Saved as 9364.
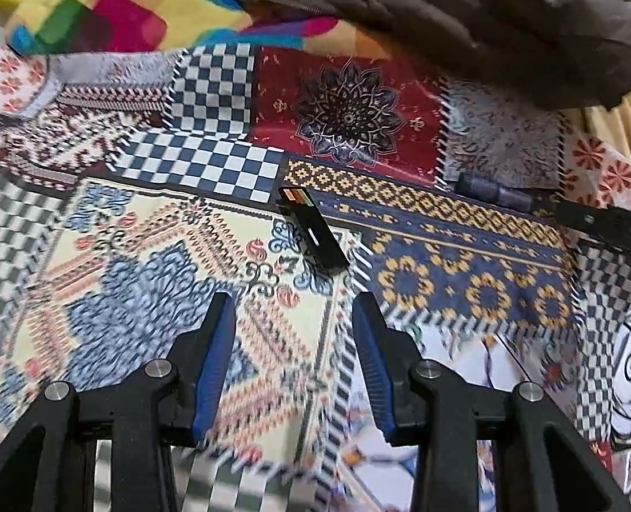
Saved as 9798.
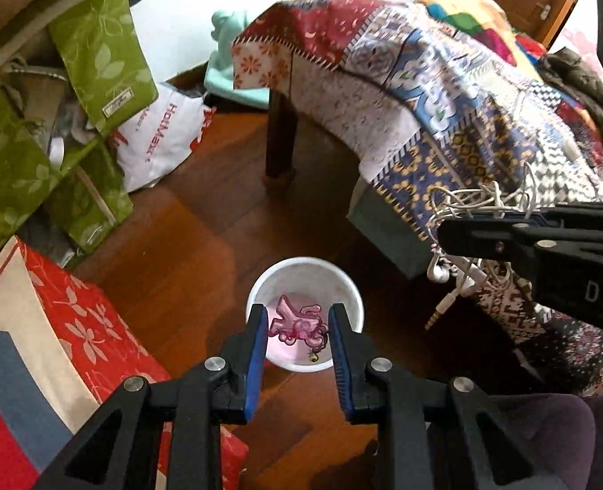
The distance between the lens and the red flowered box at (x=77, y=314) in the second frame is 31cm.
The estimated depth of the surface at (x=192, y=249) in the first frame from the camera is 24cm.
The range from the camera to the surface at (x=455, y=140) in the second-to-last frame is 33cm.
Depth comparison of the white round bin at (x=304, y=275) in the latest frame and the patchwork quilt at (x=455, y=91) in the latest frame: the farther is the white round bin.
